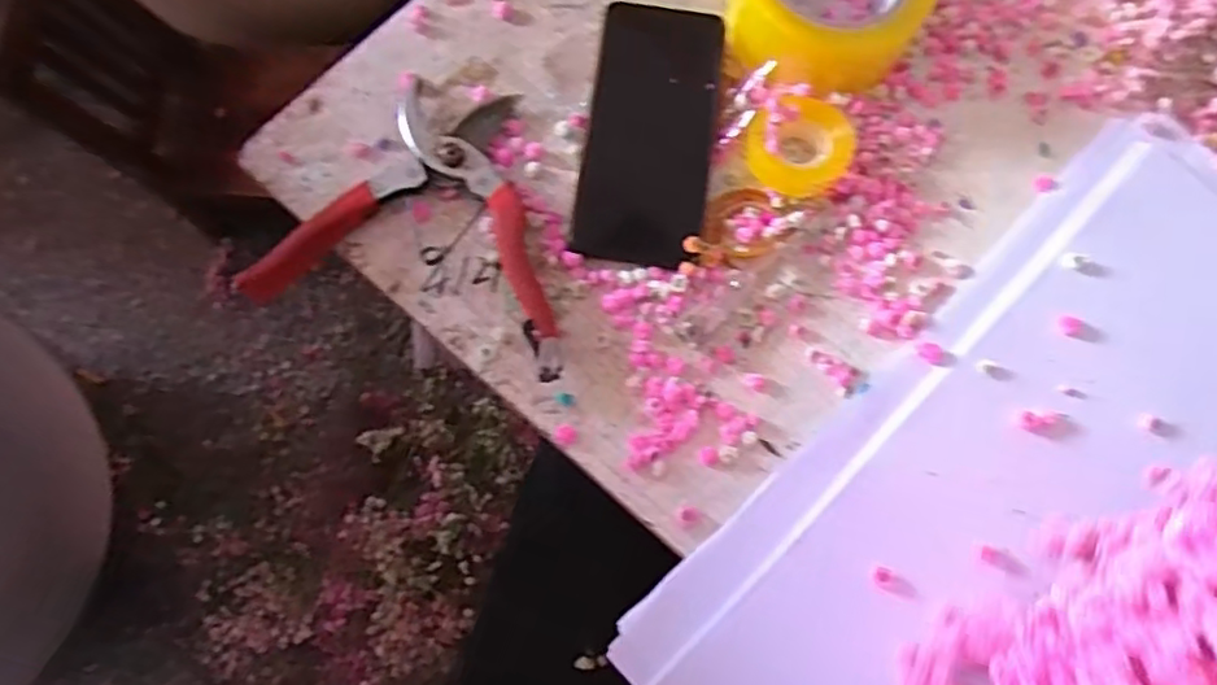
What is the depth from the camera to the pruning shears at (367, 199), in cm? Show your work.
Edges: (232, 287), (542, 287)
Actual span across the view ≈ 17.3 cm
Span in the image = 542 - 232 = 310 px
Focal length ≈ 780 px
Depth = focal length × actual span / span in the image = 780 × 17.3 / 310 = 43.5 cm
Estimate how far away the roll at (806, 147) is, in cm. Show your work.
Edges: (742, 145), (857, 145)
Actual span across the view ≈ 6.7 cm
Span in the image = 857 - 742 = 115 px
Depth = focal length × actual span / span in the image = 780 × 6.7 / 115 = 45.4 cm
